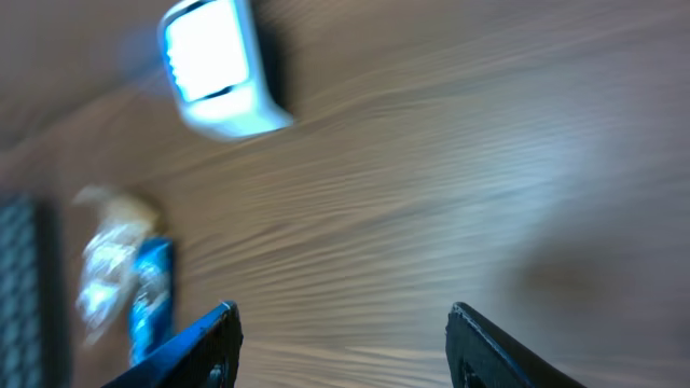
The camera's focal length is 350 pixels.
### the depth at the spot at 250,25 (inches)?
It's about 12.4 in away.

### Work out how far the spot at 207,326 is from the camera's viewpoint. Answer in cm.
7.6 cm from the camera.

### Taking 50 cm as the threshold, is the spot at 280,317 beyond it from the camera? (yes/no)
no

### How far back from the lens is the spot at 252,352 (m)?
It's 0.370 m away.

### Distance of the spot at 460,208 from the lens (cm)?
Looks like 27.3 cm.

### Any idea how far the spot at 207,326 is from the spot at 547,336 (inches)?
~9.7 in

